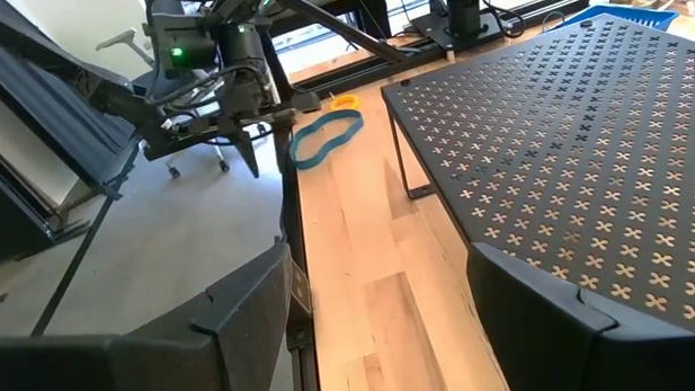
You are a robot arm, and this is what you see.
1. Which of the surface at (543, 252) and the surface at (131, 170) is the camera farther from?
surface at (131, 170)
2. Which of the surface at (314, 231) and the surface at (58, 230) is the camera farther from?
surface at (58, 230)
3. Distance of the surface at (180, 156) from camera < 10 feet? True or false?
True.
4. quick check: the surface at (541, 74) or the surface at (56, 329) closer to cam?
surface at (541, 74)
